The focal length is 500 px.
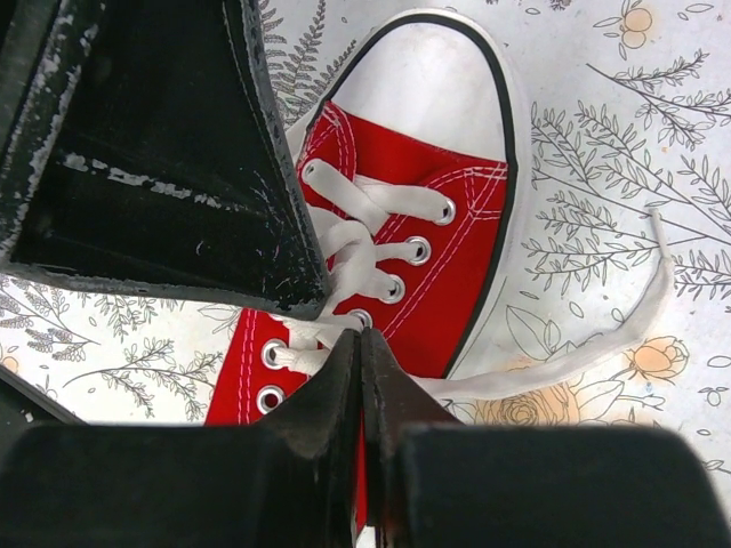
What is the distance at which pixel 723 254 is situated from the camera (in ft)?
0.613

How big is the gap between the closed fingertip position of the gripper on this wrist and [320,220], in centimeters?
4.3

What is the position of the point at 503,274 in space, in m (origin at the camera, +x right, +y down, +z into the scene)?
(0.050, 0.000, 0.179)

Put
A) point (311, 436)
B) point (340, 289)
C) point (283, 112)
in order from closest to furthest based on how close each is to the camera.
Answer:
point (311, 436), point (340, 289), point (283, 112)

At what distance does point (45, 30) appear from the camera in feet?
0.233

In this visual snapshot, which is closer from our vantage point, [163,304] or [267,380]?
[267,380]

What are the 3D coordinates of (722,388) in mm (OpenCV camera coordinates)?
(135, 43, 185)

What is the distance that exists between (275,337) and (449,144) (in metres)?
0.087

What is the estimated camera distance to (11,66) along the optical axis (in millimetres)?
71

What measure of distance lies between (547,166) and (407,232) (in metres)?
0.074

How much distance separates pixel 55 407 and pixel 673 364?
0.282 metres

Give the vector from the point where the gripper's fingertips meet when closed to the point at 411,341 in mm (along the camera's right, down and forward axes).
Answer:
(17, 3, 22)

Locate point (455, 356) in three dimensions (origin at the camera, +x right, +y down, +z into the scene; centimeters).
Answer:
(3.2, 3.0, 17.8)

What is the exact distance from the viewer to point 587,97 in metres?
0.200

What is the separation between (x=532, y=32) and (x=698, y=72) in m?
0.065

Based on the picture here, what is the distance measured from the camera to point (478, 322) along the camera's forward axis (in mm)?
181

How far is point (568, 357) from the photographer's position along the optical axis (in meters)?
0.196

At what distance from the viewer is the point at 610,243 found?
0.640 ft

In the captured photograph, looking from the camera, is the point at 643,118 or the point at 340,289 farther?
the point at 643,118

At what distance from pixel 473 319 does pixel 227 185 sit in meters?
0.103

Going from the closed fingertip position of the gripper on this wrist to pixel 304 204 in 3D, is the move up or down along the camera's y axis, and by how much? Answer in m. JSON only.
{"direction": "up", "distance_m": 0.037}

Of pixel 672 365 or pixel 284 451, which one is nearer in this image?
pixel 284 451

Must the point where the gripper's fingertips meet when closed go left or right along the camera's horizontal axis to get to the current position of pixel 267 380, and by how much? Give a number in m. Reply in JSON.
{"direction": "left", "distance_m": 0.031}

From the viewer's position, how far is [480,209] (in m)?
0.169

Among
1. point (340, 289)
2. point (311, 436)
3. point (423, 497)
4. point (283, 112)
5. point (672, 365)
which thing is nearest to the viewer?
point (423, 497)

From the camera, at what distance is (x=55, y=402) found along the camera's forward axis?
244mm

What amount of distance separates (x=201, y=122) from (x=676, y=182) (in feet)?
0.588
